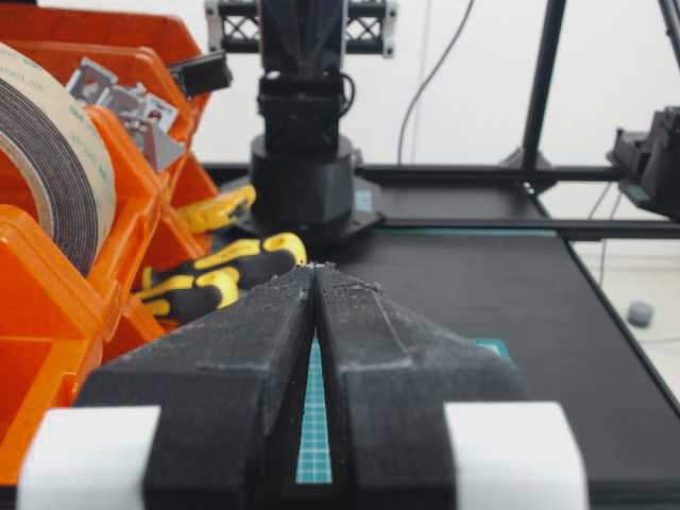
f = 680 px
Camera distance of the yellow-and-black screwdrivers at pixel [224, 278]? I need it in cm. Maybe 39.0 cm.
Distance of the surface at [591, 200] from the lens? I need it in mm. The depth is 2701 mm.
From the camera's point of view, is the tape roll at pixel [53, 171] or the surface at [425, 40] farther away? The surface at [425, 40].
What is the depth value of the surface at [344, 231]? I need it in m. About 0.868 m.
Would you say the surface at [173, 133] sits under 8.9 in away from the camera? Nope.
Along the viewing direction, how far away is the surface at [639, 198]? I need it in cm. I'd estimate 104.2 cm.
